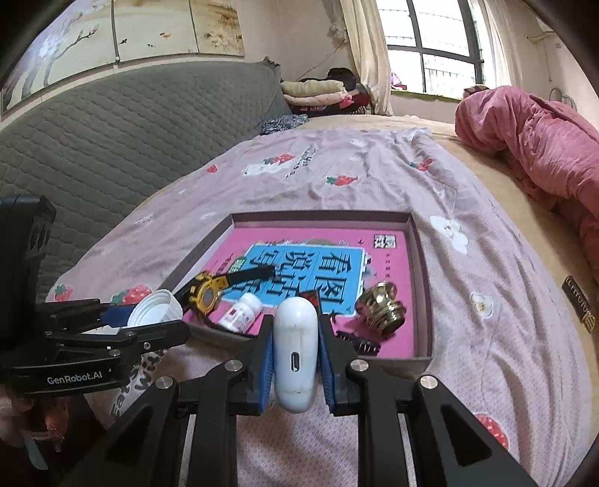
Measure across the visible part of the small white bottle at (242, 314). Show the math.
Real size: about 2.7 cm
Edge pixels: (232, 305), (253, 324)
Size in the image = sqrt((253 - 232)^2 + (324 - 305)^2) = 28 px
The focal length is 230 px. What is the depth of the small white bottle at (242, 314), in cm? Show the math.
Depth = focal length * real size / size in the image = 230 * 2.7 / 28 = 22.2 cm
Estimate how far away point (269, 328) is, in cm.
10.1
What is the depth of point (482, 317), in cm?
18.1
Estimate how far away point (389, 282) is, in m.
0.187
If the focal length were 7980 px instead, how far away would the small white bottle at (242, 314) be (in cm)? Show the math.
Depth = focal length * real size / size in the image = 7980 * 2.7 / 28 = 769.5 cm
